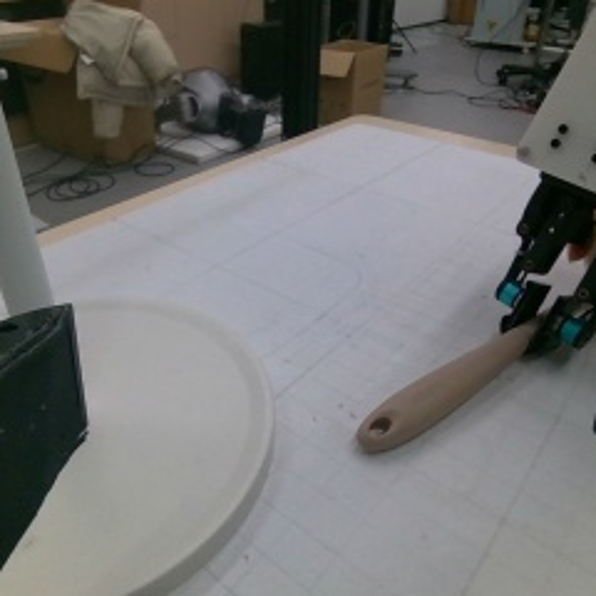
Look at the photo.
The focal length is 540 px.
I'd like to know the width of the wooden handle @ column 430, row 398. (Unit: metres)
My estimate is 0.022 m.
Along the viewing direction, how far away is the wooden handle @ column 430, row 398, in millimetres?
Close to 273 mm.
